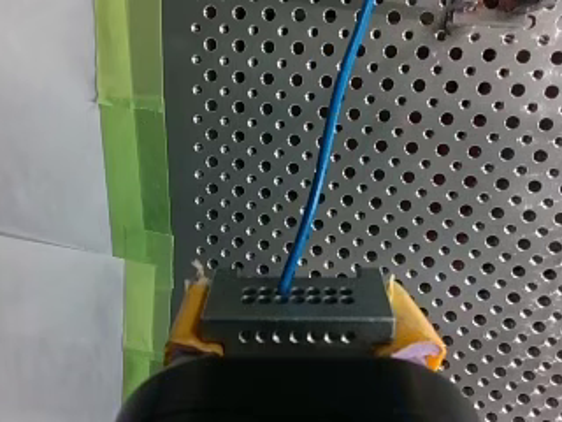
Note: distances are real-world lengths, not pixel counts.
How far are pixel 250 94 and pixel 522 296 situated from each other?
0.24 m

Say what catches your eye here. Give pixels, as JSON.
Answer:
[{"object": "blue cable", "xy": [322, 167]}, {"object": "black connector", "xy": [297, 303]}]

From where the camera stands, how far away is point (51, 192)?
1.383 ft

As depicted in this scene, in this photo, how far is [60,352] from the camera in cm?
47.1

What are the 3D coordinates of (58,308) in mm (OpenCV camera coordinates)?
(-190, 84, 456)

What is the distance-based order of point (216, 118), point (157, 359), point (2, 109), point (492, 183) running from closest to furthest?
point (492, 183) → point (216, 118) → point (2, 109) → point (157, 359)

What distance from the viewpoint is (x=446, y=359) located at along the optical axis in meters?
0.39

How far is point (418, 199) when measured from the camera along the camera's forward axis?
0.36 m

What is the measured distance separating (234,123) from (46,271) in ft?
0.69

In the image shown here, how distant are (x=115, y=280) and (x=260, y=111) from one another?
0.18m

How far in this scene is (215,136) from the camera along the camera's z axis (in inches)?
15.08

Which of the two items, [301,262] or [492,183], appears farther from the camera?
[301,262]

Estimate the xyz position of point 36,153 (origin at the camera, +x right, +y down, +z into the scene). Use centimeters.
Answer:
(-18.9, -4.4, 41.5)

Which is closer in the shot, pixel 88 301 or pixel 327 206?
pixel 327 206

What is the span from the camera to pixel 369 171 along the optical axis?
1.194ft

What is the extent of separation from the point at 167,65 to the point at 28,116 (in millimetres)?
121

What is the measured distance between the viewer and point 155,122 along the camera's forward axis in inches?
15.18

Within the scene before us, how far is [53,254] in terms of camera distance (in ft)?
1.44
